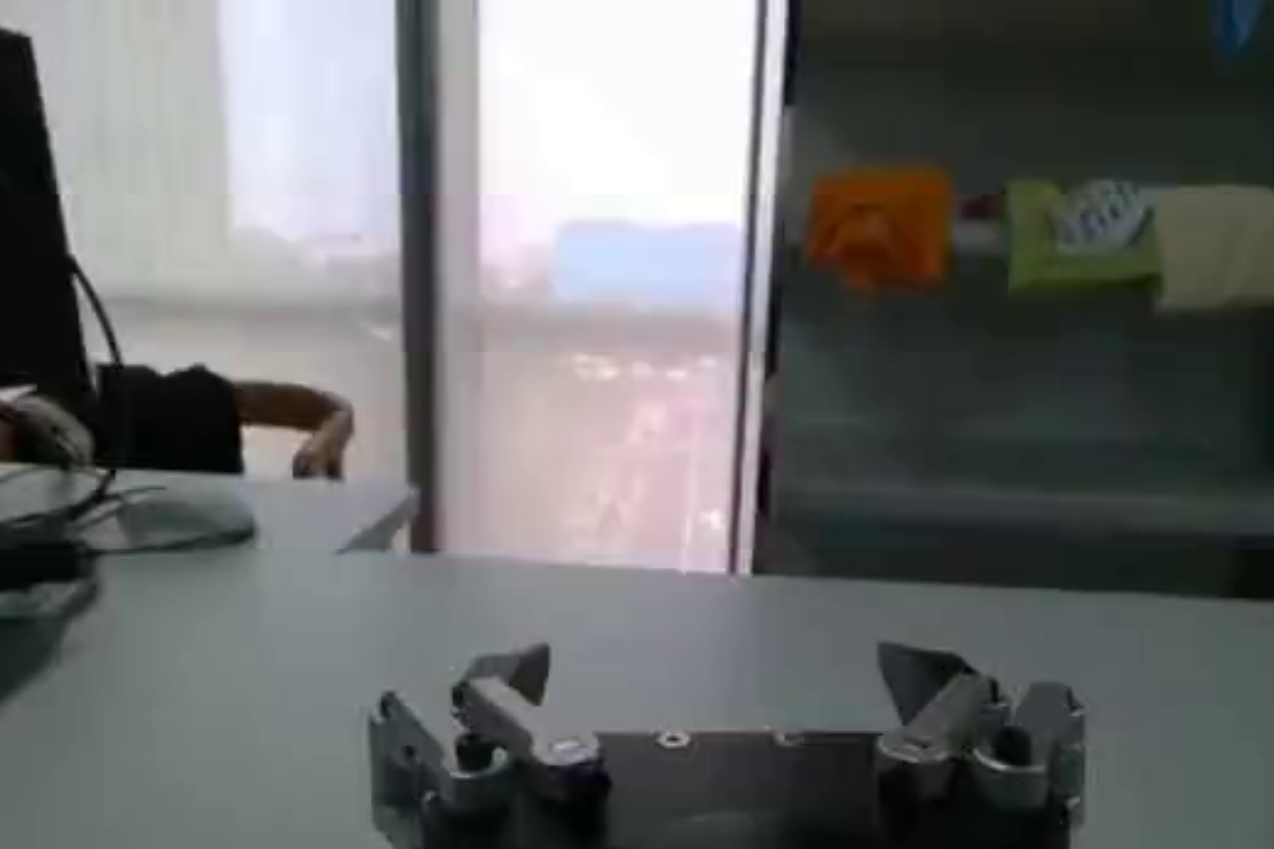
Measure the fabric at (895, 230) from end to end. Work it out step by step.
True span: about 18.1 cm
Edges: (810, 230), (950, 230)
Span in pixels = 950 - 810 = 140 px
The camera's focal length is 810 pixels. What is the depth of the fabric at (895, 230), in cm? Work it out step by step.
Depth = focal length * true span / span in pixels = 810 * 18.1 / 140 = 104.7 cm
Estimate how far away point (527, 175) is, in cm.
164.8
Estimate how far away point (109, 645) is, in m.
0.456
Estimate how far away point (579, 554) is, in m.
1.796
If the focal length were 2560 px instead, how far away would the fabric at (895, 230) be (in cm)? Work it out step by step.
Depth = focal length * true span / span in pixels = 2560 * 18.1 / 140 = 331.0 cm
